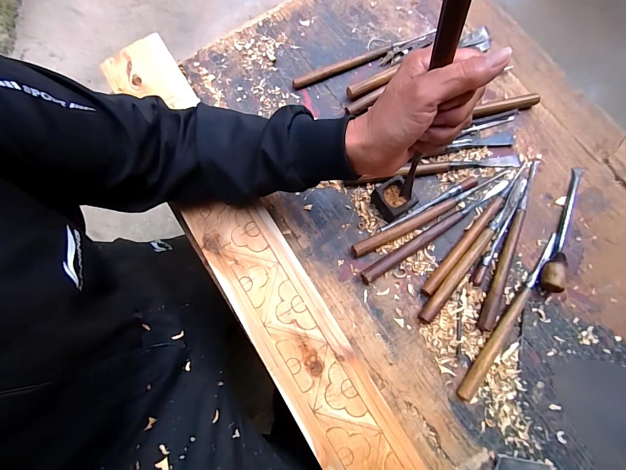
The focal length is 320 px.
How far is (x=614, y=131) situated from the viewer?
1.528 ft

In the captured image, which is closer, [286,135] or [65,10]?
[286,135]

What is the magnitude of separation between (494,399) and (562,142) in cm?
37.4

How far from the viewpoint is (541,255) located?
0.426 meters

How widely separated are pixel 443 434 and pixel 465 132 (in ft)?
1.324

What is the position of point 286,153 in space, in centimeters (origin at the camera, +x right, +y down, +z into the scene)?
(-2.6, -8.1, 31.2)

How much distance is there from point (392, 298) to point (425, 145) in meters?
0.201

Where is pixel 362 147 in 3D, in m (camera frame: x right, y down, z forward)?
(0.045, -0.079, 0.285)

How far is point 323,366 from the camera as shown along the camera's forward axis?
1.206 feet

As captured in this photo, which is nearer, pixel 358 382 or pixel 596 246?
pixel 358 382

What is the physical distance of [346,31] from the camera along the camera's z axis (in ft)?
1.701

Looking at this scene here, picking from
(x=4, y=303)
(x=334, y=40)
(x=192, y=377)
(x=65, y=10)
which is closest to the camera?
(x=4, y=303)

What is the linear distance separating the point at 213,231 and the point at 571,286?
47.5cm

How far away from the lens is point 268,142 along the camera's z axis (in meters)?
0.308

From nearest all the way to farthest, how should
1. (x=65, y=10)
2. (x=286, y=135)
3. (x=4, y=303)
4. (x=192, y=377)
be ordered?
(x=4, y=303) → (x=286, y=135) → (x=192, y=377) → (x=65, y=10)

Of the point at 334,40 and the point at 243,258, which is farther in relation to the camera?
the point at 334,40

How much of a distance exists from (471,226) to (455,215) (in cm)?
2.8

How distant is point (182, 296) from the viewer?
521 mm

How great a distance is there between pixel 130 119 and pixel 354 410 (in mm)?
377

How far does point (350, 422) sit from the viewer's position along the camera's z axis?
35.3cm

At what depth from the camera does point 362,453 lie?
345 millimetres

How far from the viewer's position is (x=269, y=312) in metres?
0.383

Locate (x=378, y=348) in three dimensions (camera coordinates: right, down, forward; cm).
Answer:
(8.3, 14.3, 39.9)
